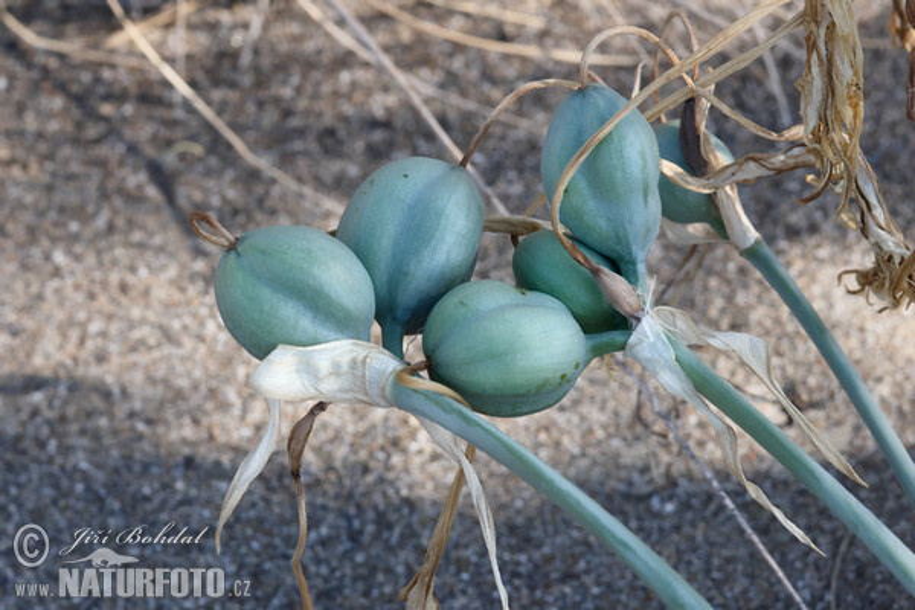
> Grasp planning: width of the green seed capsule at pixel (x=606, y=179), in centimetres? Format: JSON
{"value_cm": 2.4}
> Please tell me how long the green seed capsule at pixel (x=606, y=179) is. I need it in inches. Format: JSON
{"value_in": 1.7}
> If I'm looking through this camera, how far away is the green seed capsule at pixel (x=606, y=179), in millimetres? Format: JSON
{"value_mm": 316}
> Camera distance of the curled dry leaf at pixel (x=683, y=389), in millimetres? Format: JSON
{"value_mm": 302}
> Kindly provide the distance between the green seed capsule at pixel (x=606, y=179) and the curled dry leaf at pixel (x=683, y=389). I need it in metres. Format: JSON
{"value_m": 0.047}
